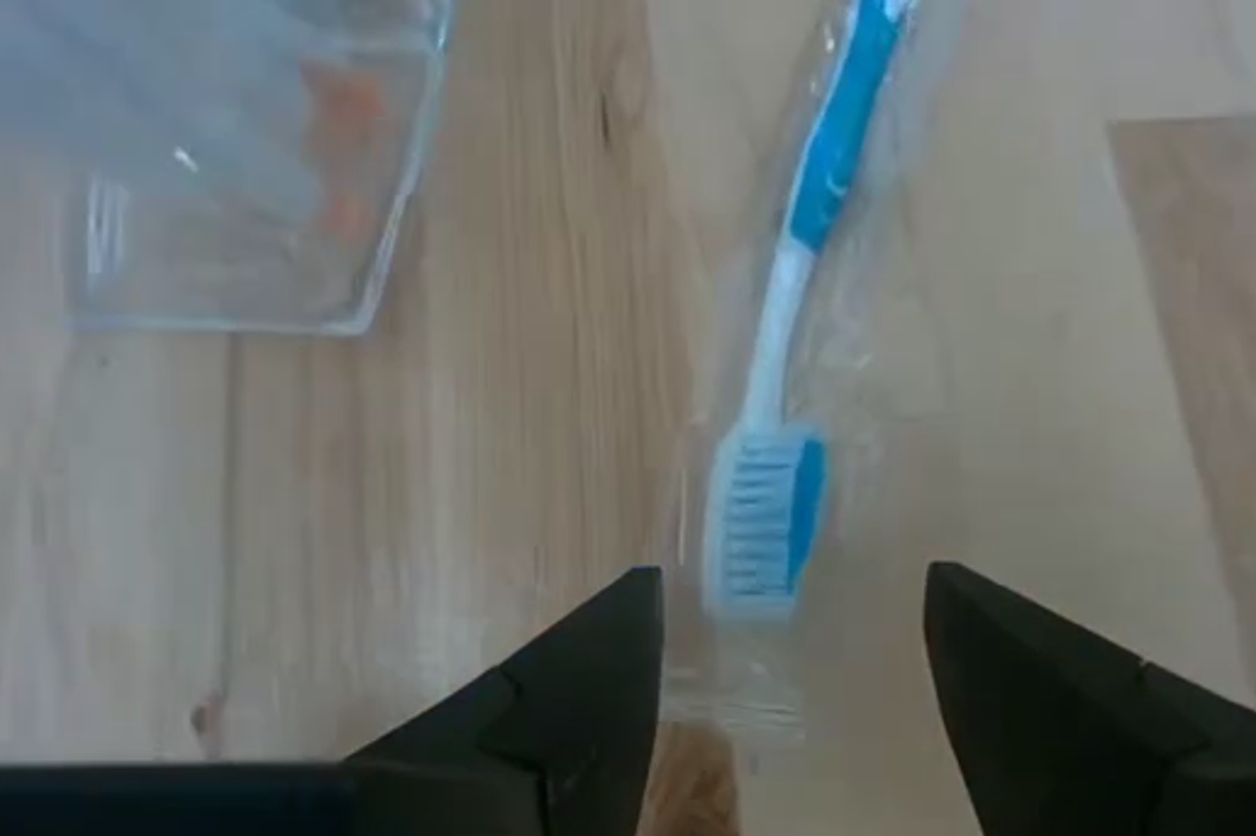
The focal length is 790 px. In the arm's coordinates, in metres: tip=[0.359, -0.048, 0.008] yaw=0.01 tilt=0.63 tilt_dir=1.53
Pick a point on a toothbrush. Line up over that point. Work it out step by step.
Toothbrush: at (771, 459)
Spot straight below the gripper: (791, 595)
Error right in the picture ≈ -0.003 m
Error up in the picture ≈ 0.022 m
Picture right, in the arm's axes = (cos(yaw), sin(yaw)) = (cos(0.01), sin(0.01)) = (1.000, 0.010)
Picture up, in the arm's axes = (-sin(yaw), cos(yaw)) = (-0.010, 1.000)
Move = error right × picture right + error up × picture up = -0.003 × (1.000, 0.010) + 0.022 × (-0.010, 1.000) = (-0.003, 0.022) m
Goal = tip + move = (0.359, -0.048) + (-0.003, 0.022) = (0.356, -0.026) m
Length of the move = √((-0.003)² + 0.022²) = 0.022 m
Lined up already (within 0.02 m)? 0.022 ≥ 0.02, so no
